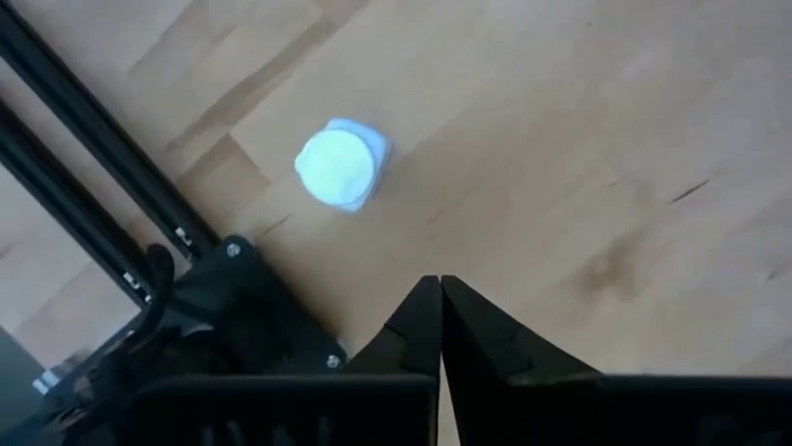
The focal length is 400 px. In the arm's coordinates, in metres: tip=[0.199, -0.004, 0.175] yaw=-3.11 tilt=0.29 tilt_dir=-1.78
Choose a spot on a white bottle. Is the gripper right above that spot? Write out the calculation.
White bottle: at (342, 159)
Spot straight below the gripper: (396, 236)
Offset right in the image: about -0.032 m
Offset up in the image: about 0.048 m
Image right, in the arm's axes = (cos(yaw), sin(yaw)) = (cos(-3.11), sin(-3.11)) = (-1.000, -0.032)
Image up, in the arm's axes = (-sin(yaw), cos(yaw)) = (0.032, -1.000)
Move = offset right * image right + offset up * image up = -0.032 * (-1.000, -0.032) + 0.048 * (0.032, -1.000) = (0.034, -0.047) m
Goal = tip + move = (0.199, -0.004) + (0.034, -0.047) = (0.233, -0.051) m
Length of the move = sqrt(0.034^2 + (-0.047)^2) = 0.058 m
Lined up (within 0.02 m)? 0.058 >= 0.02, so no
